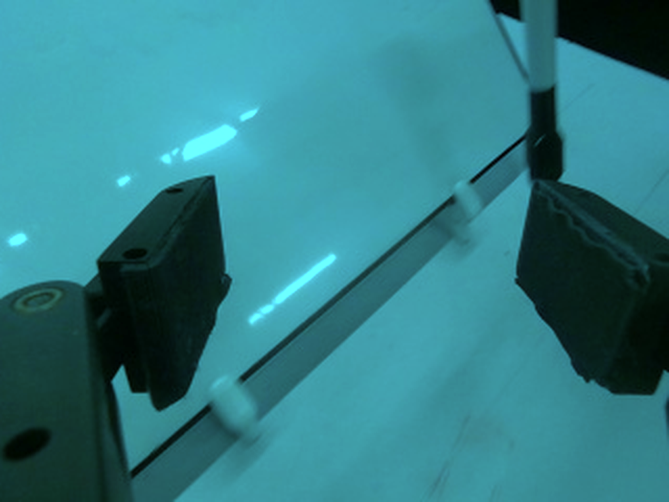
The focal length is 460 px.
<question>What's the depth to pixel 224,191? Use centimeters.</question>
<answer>19.7</answer>
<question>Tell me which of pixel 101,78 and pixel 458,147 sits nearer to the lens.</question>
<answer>pixel 101,78</answer>
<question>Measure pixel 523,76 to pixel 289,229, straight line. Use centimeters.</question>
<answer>21.6</answer>
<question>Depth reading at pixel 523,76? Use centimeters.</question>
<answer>31.4</answer>
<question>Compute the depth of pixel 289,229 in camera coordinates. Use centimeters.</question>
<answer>21.1</answer>
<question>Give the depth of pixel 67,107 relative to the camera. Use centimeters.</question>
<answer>17.0</answer>
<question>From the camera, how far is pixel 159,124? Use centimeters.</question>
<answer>18.6</answer>
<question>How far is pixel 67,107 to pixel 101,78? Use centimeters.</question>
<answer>1.8</answer>
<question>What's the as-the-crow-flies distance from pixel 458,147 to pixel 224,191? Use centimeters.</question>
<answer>14.8</answer>
